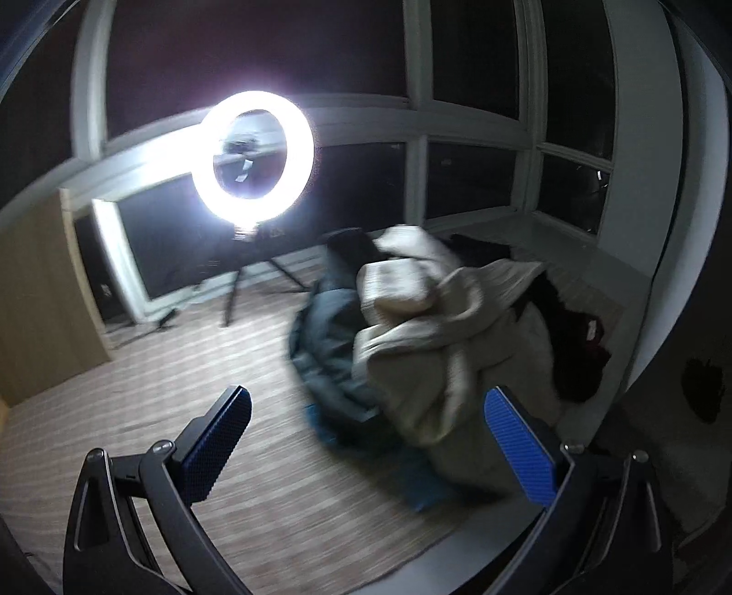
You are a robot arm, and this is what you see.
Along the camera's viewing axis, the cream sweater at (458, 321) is 0.301 m out.
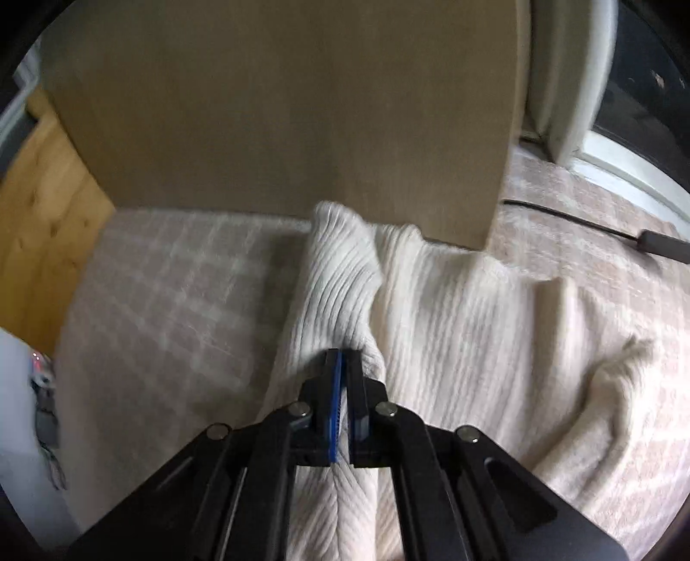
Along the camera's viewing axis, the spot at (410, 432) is 0.066 m out.
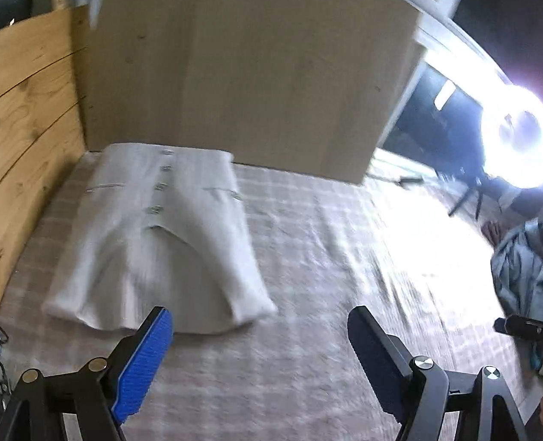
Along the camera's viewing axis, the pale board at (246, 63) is 0.331 m out.
